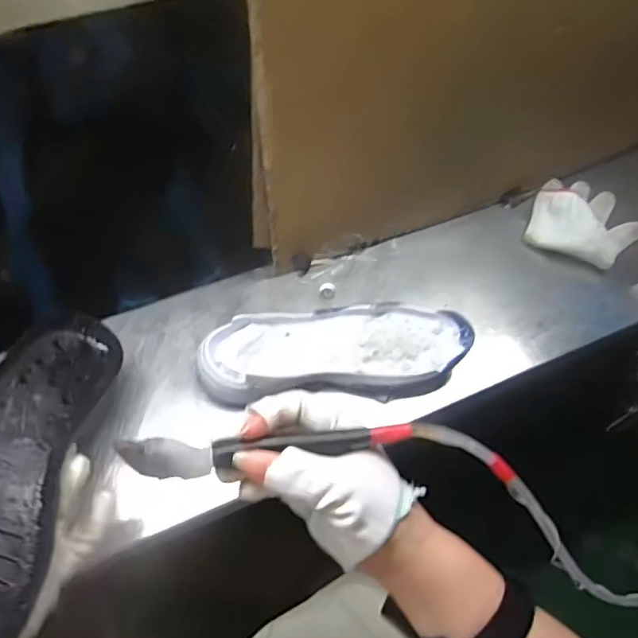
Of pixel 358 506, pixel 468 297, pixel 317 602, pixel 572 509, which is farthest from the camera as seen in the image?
pixel 572 509

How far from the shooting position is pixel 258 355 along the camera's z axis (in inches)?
22.28

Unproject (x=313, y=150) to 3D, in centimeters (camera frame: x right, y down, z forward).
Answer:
(-0.7, -20.4, 70.9)

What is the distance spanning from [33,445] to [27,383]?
0.057 m

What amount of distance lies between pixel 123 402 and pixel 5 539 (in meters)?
0.196

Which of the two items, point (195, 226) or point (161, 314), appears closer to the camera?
point (161, 314)

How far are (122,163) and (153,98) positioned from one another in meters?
0.083

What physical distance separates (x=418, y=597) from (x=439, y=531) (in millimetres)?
40

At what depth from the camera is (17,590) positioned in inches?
14.99

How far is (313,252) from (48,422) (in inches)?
13.11

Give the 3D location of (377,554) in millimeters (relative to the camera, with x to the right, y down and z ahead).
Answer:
(33, 133, 325)

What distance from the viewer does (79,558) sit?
1.426 ft

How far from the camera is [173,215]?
0.706 metres

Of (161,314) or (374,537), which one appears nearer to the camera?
(374,537)

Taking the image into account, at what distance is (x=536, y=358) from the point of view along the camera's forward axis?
2.078ft

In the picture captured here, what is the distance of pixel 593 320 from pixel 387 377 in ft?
0.872

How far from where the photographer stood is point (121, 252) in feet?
2.320

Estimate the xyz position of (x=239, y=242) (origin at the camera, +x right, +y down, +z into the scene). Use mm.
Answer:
(-98, -94, 715)

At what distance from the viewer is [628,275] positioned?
70.6cm

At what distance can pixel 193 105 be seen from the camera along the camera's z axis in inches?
26.61

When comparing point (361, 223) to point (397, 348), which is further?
point (361, 223)

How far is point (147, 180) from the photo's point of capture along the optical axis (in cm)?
69.8

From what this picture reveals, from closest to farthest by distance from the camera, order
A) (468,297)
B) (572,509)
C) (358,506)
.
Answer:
(358,506)
(468,297)
(572,509)
